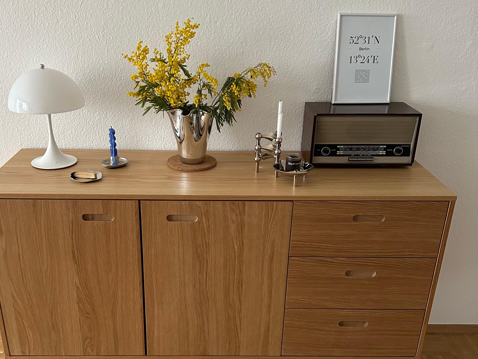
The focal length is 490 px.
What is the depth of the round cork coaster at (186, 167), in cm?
176.2
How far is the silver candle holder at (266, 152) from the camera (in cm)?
170.3
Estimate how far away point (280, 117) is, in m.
1.650
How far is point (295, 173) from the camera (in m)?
1.673
